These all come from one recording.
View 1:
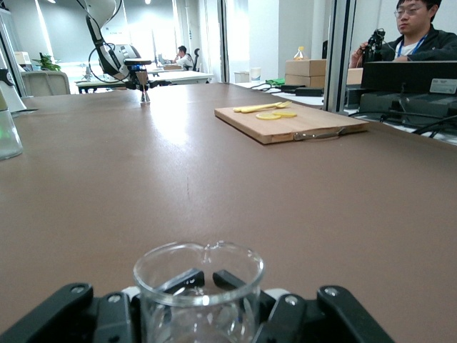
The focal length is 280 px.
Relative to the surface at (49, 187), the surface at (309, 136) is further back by 15 cm.
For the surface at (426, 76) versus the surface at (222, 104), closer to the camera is the surface at (426, 76).
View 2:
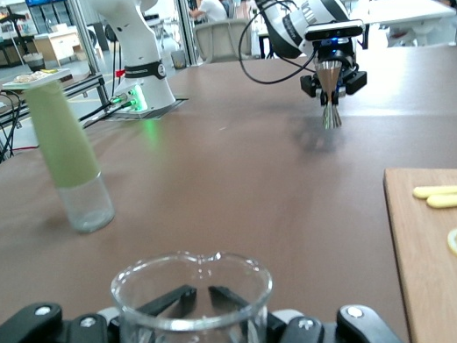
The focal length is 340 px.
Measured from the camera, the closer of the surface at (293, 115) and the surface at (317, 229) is the surface at (317, 229).
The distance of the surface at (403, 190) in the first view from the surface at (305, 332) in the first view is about 28 cm.
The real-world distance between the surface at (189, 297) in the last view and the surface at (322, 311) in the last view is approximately 27 cm.
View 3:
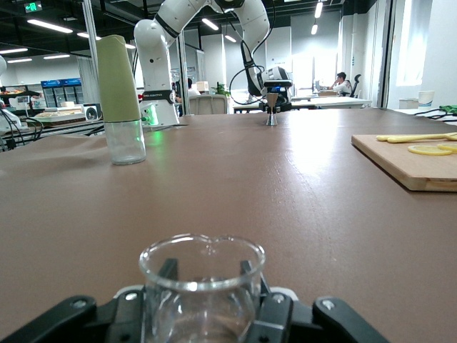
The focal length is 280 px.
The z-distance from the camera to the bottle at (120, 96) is 52 cm.
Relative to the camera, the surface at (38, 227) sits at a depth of 28 cm.
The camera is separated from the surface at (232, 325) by 13 cm.
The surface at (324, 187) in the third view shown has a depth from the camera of 36 cm.
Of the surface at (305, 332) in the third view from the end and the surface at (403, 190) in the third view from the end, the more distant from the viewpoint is the surface at (403, 190) in the third view from the end.
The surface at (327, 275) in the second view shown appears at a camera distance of 40 cm.
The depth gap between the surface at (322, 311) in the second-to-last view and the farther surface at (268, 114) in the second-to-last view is 55 cm.
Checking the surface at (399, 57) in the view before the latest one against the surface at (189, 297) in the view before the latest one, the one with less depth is the surface at (189, 297) in the view before the latest one.
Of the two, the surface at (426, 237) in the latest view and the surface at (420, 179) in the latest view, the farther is the surface at (420, 179) in the latest view.
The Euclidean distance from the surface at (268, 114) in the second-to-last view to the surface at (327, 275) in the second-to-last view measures 58 cm.
